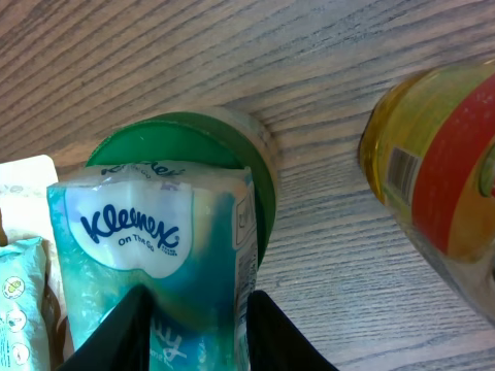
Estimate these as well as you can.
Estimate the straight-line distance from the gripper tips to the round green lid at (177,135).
That's about 5.1 centimeters.

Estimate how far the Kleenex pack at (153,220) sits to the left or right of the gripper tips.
Approximately 1.3 centimeters left.

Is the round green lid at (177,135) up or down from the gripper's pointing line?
Shift up.

